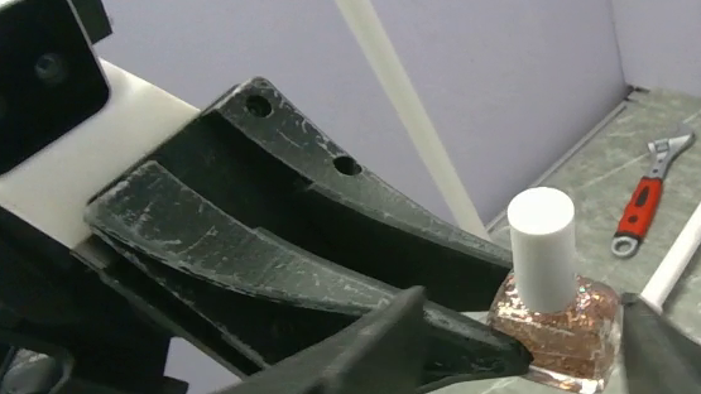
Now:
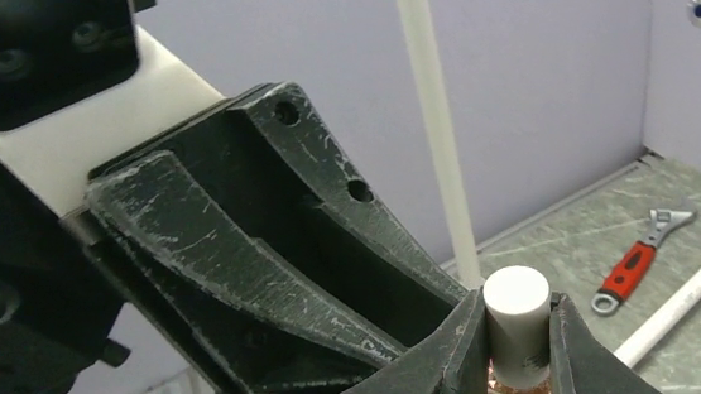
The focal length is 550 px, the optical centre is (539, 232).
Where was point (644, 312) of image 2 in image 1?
[665, 244]
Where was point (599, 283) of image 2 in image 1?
[614, 228]
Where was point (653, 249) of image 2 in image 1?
[660, 181]
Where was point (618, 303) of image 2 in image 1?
[637, 242]
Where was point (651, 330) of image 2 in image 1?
[675, 259]
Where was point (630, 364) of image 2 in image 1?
[664, 298]
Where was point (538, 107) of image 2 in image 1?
[510, 73]
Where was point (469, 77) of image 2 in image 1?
[433, 60]
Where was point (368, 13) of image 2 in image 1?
[315, 22]
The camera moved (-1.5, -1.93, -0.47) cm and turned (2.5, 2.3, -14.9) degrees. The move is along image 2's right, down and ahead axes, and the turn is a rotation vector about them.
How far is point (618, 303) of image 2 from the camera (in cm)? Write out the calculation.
In image 1: (637, 242)
Lens distortion: small
With the camera's turn undone = (637, 242) rotated by (-2.5, -2.3, 14.9) degrees = (606, 288)
Shift in y = 288 − 303 = -15 px
Pixels from centre = 288 − 232 = 56 px
Depth = (focal length × move down − pixels from centre × move ahead) / shift = (550 × (-1.93) − 56 × (-0.47)) / (-15) = (-1061.5 − (-26.32)) / (-15) = -1035.18 / (-15) = 69.0 cm
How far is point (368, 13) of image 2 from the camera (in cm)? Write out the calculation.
In image 1: (315, 22)
Lens distortion: small
With the camera's turn undone = (315, 22) rotated by (-2.5, -2.3, 14.9) degrees = (352, -7)
Shift in y = -7 − 13 = -20 px
Pixels from centre = -7 − 232 = -239 px
Depth = (focal length × move down − pixels from centre × move ahead) / shift = (550 × (-1.93) − (-239) × (-0.47)) / (-20) = (-1061.5 − 112.33) / (-20) = -1173.83 / (-20) = 58.7 cm
